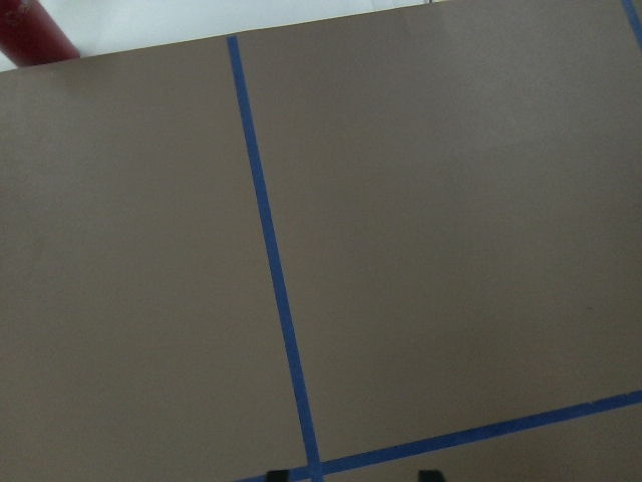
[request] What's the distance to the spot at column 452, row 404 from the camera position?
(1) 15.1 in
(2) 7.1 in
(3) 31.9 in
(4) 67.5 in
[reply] (1)
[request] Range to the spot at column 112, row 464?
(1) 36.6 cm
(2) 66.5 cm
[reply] (1)
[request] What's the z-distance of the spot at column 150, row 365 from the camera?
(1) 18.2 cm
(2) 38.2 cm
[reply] (2)
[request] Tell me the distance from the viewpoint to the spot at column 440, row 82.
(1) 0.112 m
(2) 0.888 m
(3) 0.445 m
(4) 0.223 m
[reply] (3)
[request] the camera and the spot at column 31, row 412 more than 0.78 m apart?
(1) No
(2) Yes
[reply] (1)
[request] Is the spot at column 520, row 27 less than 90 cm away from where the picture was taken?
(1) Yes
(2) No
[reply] (1)
